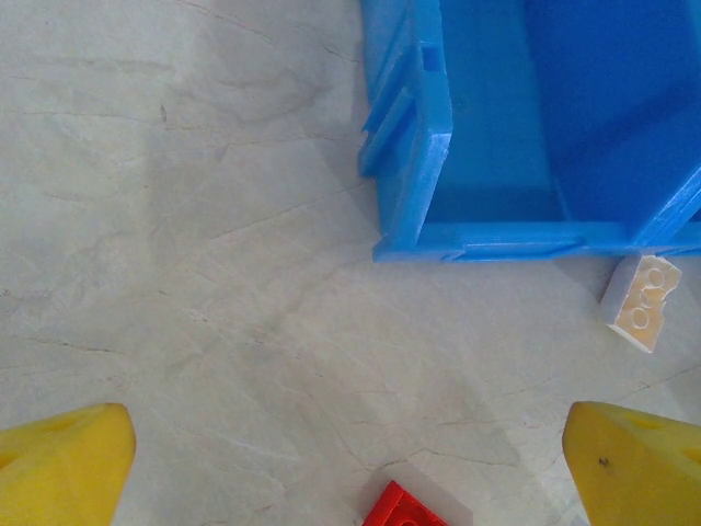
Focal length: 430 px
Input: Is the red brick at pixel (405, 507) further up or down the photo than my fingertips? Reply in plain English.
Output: The red brick at pixel (405, 507) is further down in the photo.
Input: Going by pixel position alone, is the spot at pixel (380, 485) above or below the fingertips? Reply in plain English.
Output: The spot at pixel (380, 485) appears below the fingertips in the frame.
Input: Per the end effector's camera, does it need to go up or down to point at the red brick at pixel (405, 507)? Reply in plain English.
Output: To face the red brick at pixel (405, 507) head-on, the arm should shift in its camera frame down.
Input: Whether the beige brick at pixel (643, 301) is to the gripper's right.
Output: yes
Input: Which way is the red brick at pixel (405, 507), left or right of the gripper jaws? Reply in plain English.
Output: Compared with the jaws, the red brick at pixel (405, 507) is off to the right.
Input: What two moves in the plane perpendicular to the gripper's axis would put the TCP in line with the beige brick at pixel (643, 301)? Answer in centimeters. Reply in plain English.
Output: In the gripper frame, pointing the fingers straight at the beige brick at pixel (643, 301) calls for a shift of 19.4 centimetres to the right and 7.1 centimetres down.
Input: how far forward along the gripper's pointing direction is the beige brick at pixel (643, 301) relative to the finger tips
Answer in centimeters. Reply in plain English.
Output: The approach depth from the fingertips to the beige brick at pixel (643, 301) is about 16.9 centimetres.
